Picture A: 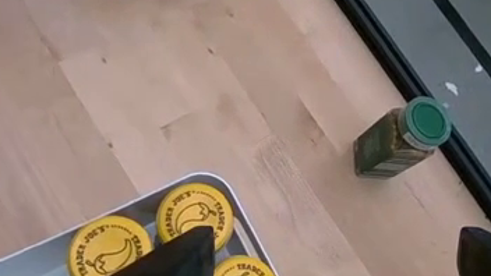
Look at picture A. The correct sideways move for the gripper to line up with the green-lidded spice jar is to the right.
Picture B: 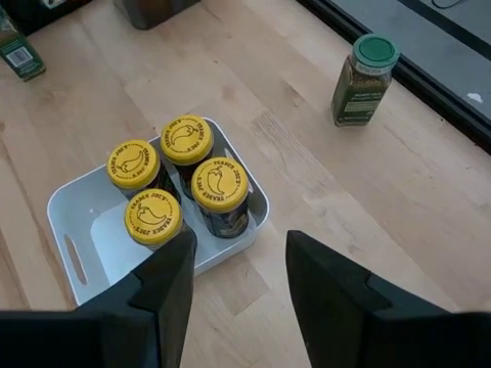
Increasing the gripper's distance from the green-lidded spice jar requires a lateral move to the left.
